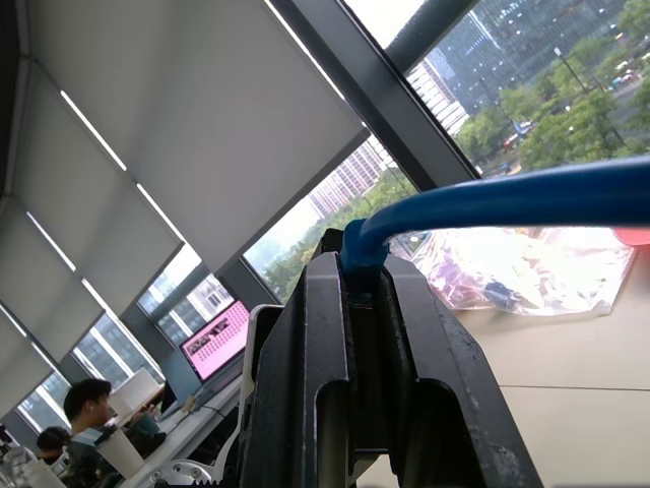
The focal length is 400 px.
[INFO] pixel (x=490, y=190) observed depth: 5.4 centimeters
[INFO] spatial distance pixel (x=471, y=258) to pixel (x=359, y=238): 55.3 centimeters
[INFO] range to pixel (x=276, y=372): 6.2 centimeters
